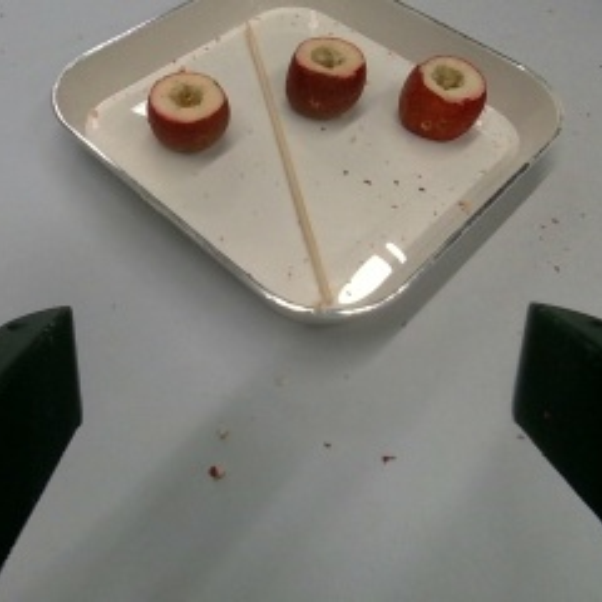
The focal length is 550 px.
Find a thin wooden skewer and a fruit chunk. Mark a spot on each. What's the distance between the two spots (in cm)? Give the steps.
Thin wooden skewer: pixel (249, 31), depth ≈ 24.6 cm
Fruit chunk: pixel (445, 91), depth ≈ 19.7 cm
Gap across the image ≈ 8.4 cm
Depth gap = 24.6 - 19.7 = 4.9 cm
Straight-line distance = sqrt(gap across the image^2 + depth gap^2) = sqrt(8.4^2 + 4.9^2) = 9.7 cm
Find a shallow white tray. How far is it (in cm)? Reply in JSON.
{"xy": [402, 189], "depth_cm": 19.7}
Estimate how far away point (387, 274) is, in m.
0.178
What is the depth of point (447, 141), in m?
0.212
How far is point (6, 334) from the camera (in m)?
0.083
